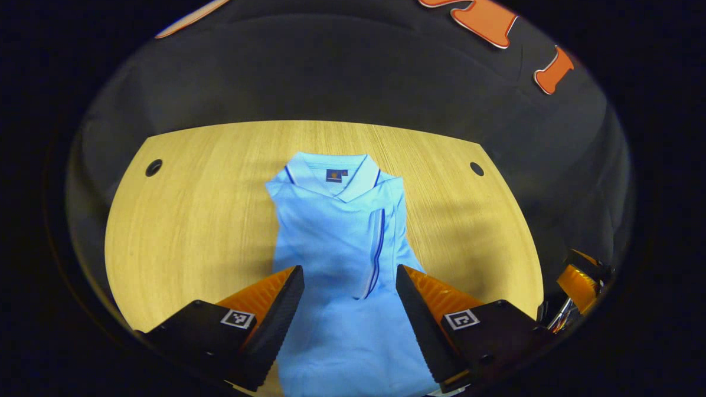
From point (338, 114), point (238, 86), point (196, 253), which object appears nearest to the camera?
point (196, 253)

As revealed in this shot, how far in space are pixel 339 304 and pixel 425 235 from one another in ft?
0.618

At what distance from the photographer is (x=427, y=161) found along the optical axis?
0.414 meters

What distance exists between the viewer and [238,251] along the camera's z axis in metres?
0.229

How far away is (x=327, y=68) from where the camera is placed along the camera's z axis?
10.44 inches

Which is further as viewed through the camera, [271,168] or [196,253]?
[271,168]

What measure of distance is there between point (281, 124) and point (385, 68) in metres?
0.280

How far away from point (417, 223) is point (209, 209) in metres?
0.366

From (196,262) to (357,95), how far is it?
0.463 m

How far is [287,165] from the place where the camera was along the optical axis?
1.089 feet

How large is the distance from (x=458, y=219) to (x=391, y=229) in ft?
0.552

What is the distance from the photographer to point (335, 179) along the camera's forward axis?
0.325 m

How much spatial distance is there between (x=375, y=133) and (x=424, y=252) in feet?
1.054

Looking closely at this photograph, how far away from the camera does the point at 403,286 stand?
126mm

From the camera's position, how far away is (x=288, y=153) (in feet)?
1.169

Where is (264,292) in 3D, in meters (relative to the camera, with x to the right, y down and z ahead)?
(-0.056, 0.068, 0.097)

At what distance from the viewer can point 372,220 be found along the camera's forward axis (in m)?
0.273

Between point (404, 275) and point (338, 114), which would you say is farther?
point (338, 114)

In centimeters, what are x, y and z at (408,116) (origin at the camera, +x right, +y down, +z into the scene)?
(13.9, -23.4, 41.9)

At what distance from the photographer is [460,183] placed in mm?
401

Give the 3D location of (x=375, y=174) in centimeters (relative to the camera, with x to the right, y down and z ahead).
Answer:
(4.0, -5.0, 33.7)

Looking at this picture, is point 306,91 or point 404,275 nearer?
point 404,275

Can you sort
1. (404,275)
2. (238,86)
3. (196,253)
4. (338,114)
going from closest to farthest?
(404,275) → (196,253) → (238,86) → (338,114)
